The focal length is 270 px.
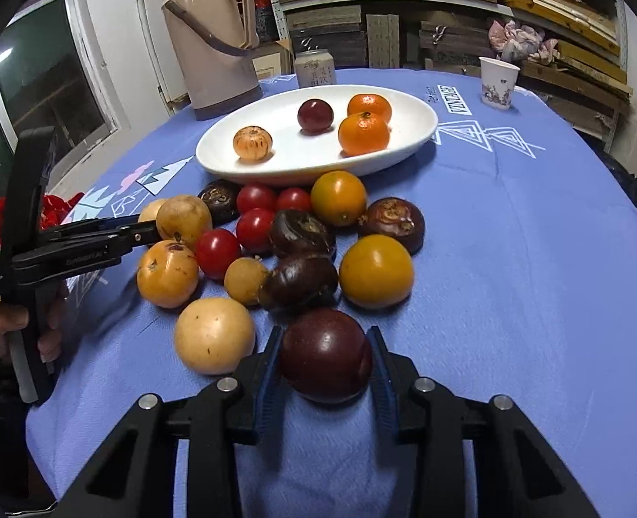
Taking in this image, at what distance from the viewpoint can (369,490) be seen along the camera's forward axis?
0.260ft

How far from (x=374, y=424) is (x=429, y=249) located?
0.108m

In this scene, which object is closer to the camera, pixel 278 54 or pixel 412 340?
pixel 412 340

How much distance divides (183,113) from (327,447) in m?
0.747

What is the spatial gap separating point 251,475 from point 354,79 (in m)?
0.618

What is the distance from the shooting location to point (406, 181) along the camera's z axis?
208 mm

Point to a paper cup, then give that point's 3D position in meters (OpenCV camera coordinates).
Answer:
(499,82), at (0.285, -0.288, 0.283)

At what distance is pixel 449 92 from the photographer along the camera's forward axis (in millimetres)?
376

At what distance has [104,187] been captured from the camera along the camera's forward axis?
1.182ft

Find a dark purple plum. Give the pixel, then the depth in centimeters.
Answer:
(325, 356), 9.5 centimeters

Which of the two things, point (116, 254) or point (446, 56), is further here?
point (446, 56)

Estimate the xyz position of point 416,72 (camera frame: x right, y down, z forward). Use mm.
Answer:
(226, -441, 484)

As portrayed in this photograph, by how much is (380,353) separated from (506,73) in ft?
1.506

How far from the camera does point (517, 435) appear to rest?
0.045 m

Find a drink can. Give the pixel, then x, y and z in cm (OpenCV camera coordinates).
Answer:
(315, 69), at (-0.7, -30.1, 34.7)

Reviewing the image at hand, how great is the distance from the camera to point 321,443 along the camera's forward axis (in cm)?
9.8

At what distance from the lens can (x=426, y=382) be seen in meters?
0.071

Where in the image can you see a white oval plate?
(416,125)

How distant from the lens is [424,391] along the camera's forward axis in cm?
6.8

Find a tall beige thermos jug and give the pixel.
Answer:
[211,42]

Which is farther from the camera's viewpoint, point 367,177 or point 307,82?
point 307,82

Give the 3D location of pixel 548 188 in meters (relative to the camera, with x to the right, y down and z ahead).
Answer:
(0.220, -0.071, 0.179)
